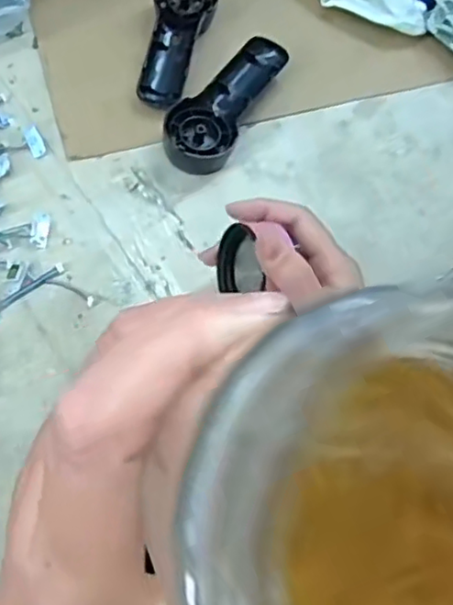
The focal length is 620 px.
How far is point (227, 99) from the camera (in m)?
0.53
